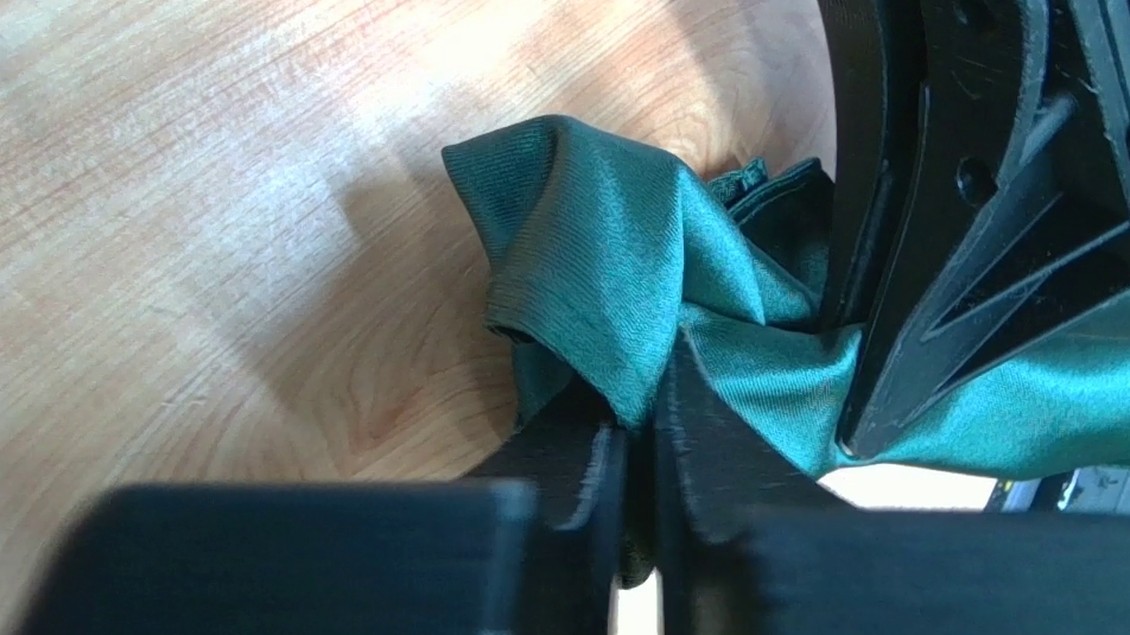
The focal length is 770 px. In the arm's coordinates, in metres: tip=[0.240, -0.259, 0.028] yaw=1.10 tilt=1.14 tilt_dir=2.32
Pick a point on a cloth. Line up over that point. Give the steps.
Cloth: pixel (639, 253)
Where the gripper would land: (583, 349)
Gap right in the image: about -0.020 m (measured in the arm's xy plane; from this camera angle, the point appears right of the landing spot)
Gap up in the image: about 0.015 m
Image right, in the arm's axes = (cos(yaw), sin(yaw)) = (cos(1.10), sin(1.10)) = (0.454, 0.891)
Image up, in the arm's axes = (-sin(yaw), cos(yaw)) = (-0.891, 0.454)
Move = gap right * image right + gap up * image up = -0.020 * (0.454, 0.891) + 0.015 * (-0.891, 0.454) = (-0.022, -0.011) m
New position = tip + move = (0.240, -0.259) + (-0.022, -0.011) = (0.218, -0.270) m
Length of the move = sqrt((-0.022)^2 + (-0.011)^2) = 0.025 m
Lined up before the move (within 0.02 m)? 0.025 >= 0.02, so no
